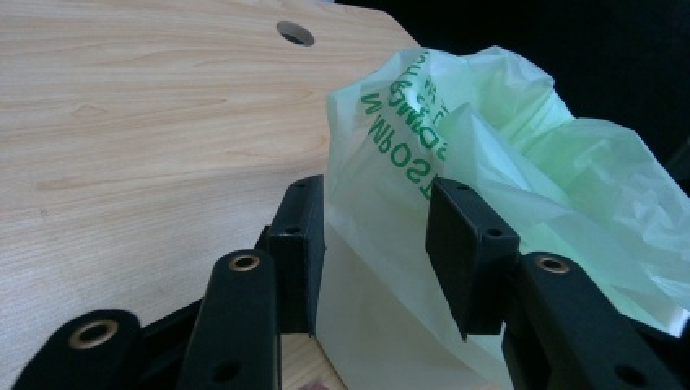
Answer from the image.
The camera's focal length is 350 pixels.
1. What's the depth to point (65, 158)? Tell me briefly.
About 21.4 cm.
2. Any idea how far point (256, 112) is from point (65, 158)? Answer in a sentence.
It comes to 14.5 cm.
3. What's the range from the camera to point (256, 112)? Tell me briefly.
Roughly 31.3 cm.
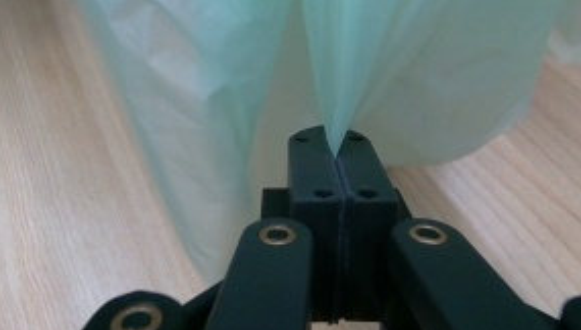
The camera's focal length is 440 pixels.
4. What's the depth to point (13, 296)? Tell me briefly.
About 19.4 cm.
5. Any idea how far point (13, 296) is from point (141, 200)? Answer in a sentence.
It comes to 6.8 cm.
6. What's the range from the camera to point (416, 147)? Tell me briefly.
Roughly 17.2 cm.
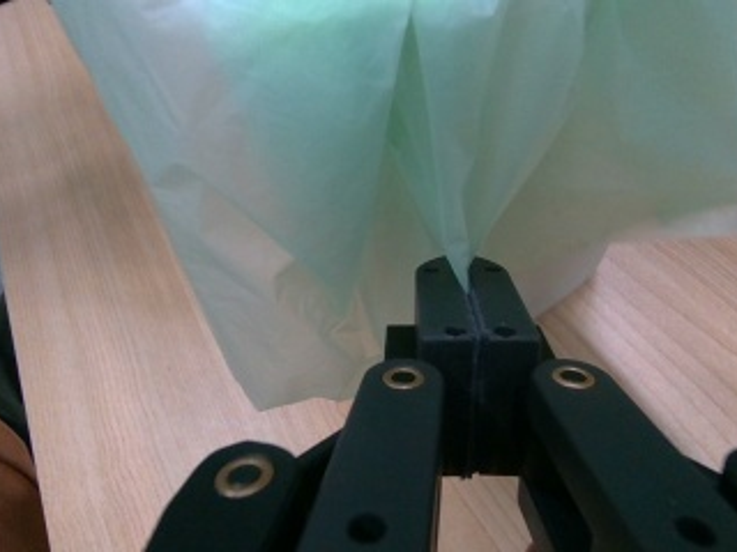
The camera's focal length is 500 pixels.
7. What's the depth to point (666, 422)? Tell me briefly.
About 17.0 cm.
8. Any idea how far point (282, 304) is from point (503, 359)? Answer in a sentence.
It comes to 7.7 cm.
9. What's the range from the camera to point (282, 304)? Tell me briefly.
Roughly 14.0 cm.
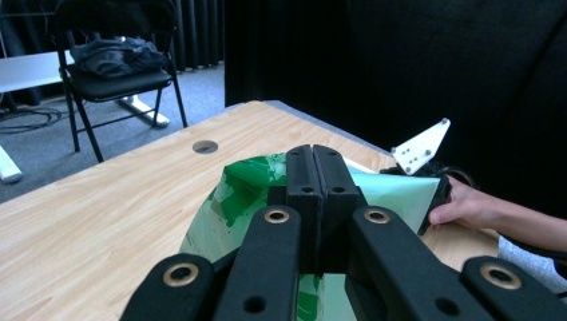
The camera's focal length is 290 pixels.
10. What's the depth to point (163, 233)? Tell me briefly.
About 39.5 cm.
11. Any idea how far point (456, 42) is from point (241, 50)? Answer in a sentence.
It comes to 96.9 cm.
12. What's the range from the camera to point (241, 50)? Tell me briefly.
Roughly 149.2 cm.
